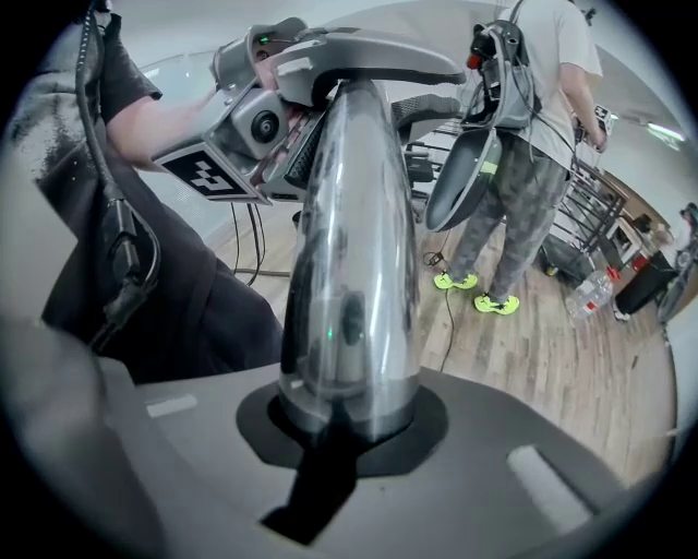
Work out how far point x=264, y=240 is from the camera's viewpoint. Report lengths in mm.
1450 mm
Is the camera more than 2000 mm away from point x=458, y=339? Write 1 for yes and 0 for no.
0
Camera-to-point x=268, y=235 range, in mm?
1594 mm
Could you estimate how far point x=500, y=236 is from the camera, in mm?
1315 mm
